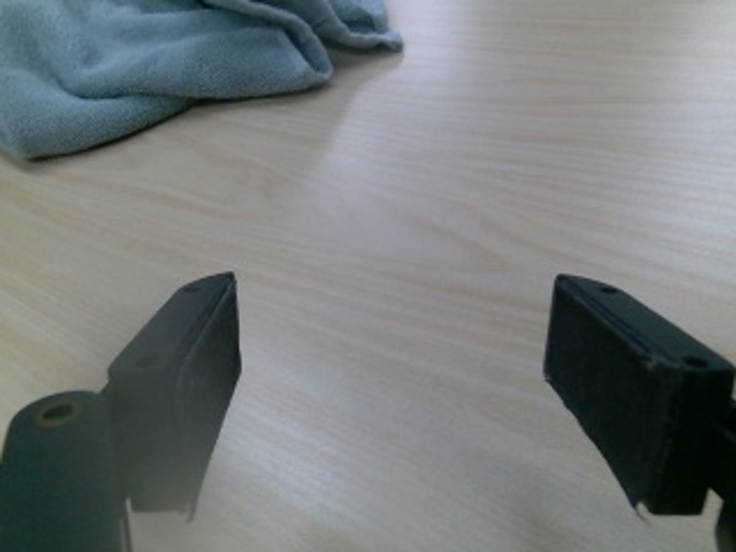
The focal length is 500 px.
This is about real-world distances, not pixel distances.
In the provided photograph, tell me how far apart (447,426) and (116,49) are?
0.29m

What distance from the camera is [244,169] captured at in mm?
246

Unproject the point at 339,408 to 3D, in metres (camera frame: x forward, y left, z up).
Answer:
(0.150, 0.009, -0.040)

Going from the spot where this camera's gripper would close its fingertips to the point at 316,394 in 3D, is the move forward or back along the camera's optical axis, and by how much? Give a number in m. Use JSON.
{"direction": "forward", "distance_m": 0.042}

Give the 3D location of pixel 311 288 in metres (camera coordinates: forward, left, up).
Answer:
(0.185, 0.021, -0.005)

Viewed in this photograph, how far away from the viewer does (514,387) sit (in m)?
0.15

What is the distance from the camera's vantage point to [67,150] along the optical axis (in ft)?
0.91

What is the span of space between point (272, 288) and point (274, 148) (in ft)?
0.32

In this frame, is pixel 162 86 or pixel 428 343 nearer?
pixel 428 343

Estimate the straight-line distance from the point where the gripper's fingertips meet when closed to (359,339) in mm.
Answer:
57

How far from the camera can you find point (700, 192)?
7.62 inches

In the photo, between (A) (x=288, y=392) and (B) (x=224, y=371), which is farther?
(A) (x=288, y=392)

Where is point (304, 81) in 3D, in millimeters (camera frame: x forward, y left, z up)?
(285, 36, 111)

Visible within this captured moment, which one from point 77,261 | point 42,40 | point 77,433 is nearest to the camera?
point 77,433

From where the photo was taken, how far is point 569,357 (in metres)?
0.09

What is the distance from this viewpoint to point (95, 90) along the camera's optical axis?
27.6 cm

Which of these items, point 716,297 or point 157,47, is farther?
point 157,47

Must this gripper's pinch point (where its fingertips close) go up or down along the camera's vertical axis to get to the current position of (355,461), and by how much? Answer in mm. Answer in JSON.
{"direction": "down", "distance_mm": 45}

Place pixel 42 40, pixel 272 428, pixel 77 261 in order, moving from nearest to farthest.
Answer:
1. pixel 272 428
2. pixel 77 261
3. pixel 42 40

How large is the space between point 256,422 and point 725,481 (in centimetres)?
11.7

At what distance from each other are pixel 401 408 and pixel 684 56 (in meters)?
0.24

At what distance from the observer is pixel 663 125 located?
0.737ft

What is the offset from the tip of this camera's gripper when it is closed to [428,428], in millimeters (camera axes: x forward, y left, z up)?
(30, -13, -37)

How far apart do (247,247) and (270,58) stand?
132 millimetres

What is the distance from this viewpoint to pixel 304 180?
233 millimetres

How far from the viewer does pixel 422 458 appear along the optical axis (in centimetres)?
13.7
